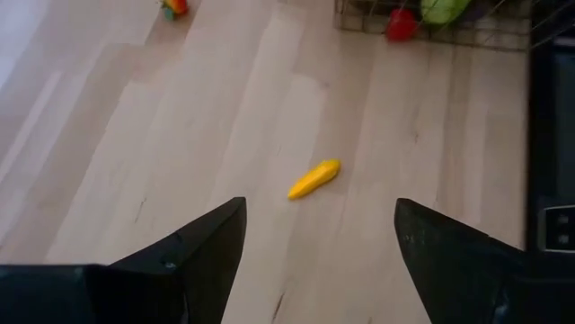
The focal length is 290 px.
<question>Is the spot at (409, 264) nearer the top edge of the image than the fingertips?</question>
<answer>No</answer>
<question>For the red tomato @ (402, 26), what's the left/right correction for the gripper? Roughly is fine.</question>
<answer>Right 12 cm</answer>
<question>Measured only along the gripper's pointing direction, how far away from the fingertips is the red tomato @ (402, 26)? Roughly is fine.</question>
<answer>29 cm</answer>
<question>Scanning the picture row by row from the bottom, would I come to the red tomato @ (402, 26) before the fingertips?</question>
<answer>No</answer>
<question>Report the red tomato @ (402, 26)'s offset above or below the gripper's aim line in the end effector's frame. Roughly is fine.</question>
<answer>Up 9 cm</answer>
